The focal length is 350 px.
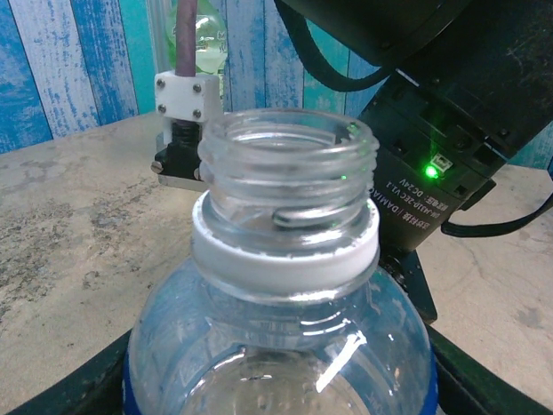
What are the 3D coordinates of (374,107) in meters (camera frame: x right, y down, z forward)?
(0.036, -0.037, 0.129)

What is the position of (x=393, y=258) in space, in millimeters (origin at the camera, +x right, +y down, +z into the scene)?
(48, 21, 143)

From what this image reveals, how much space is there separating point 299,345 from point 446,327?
0.661 feet

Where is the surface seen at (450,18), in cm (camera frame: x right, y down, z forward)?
(4.6, -5.0, 9.1)

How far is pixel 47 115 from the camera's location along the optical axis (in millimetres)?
561

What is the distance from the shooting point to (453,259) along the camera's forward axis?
0.29 m

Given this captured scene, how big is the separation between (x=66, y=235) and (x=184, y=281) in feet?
0.96

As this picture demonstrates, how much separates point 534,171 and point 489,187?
0.43 metres

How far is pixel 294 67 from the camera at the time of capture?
2.073 feet

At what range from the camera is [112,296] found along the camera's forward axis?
0.800 feet

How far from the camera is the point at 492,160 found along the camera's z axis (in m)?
0.12

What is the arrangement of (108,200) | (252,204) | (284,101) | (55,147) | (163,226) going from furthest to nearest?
(284,101), (55,147), (108,200), (163,226), (252,204)

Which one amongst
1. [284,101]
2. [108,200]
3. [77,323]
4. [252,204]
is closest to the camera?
[252,204]

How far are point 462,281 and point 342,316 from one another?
0.24 meters

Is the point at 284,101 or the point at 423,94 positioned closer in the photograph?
the point at 423,94

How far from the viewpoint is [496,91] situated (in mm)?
106

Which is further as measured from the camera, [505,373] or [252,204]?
[505,373]

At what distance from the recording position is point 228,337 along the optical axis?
0.06 metres

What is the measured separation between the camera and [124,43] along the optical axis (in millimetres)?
663

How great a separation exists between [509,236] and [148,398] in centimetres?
35.1

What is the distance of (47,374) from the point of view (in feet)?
0.62

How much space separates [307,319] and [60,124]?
661 millimetres

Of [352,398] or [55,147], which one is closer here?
[352,398]
